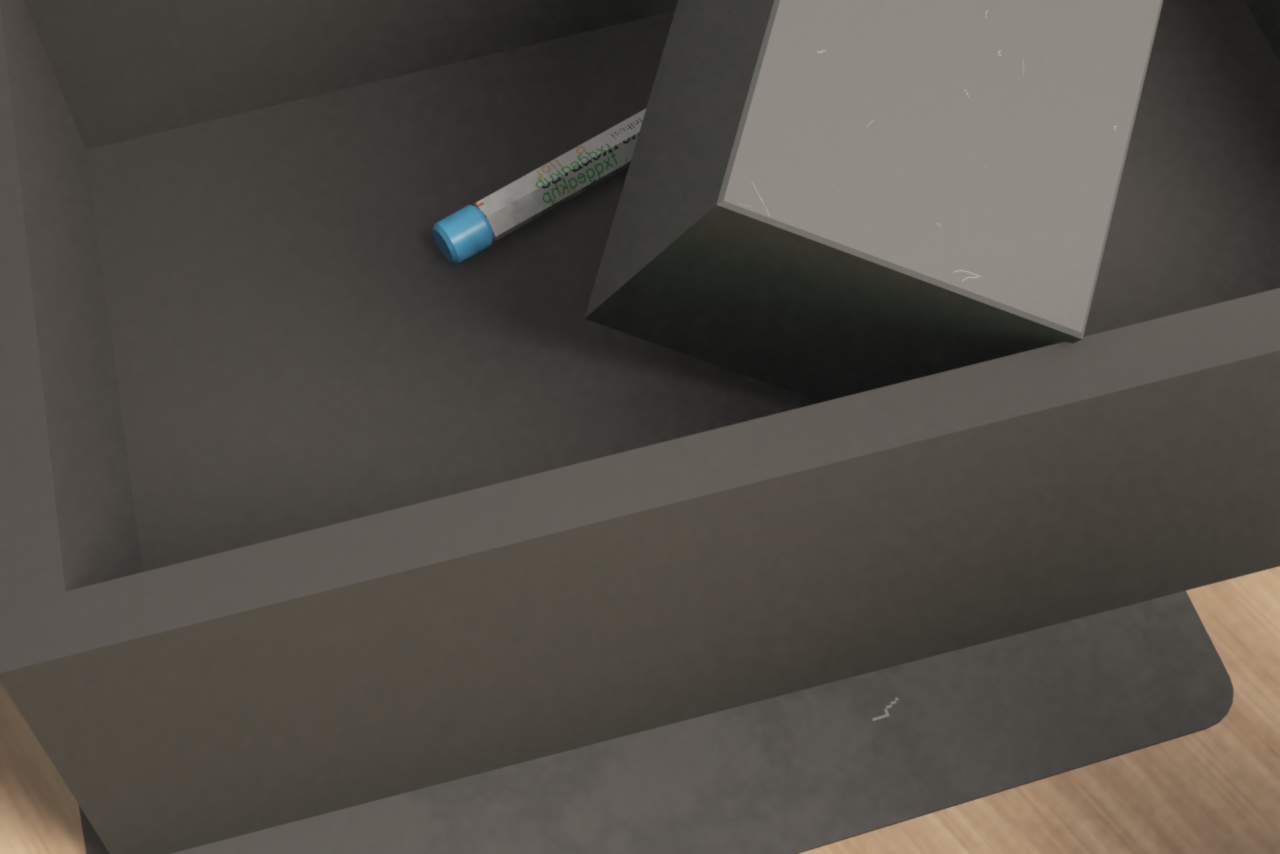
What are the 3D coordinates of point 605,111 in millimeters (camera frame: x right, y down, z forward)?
(-8, -74, 540)

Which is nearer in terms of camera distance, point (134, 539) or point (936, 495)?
point (936, 495)

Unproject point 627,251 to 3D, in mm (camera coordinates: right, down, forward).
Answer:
(-2, -34, 445)

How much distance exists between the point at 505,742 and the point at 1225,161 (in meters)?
0.212

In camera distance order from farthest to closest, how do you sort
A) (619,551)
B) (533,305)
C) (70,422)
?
(533,305), (70,422), (619,551)

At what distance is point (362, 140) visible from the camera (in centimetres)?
54.1

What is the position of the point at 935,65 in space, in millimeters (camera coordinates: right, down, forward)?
(51, -62, 396)

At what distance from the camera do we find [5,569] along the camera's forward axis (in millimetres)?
391

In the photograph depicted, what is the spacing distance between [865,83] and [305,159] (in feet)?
0.617

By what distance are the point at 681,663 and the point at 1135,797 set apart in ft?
0.292

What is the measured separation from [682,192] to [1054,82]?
68mm

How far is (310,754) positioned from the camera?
1.389ft

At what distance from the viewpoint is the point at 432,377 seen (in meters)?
0.498

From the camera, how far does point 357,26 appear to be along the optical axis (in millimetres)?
537

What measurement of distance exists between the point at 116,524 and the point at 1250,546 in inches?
8.79

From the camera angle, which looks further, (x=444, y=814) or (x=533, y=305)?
(x=533, y=305)

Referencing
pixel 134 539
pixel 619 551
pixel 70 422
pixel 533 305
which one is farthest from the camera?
pixel 533 305

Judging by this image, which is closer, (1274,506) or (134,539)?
(1274,506)

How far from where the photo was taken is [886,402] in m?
0.395

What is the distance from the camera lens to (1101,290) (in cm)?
49.6

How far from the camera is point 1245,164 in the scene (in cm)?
51.4

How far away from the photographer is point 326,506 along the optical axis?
0.481m

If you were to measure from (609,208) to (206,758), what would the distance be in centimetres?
16.9
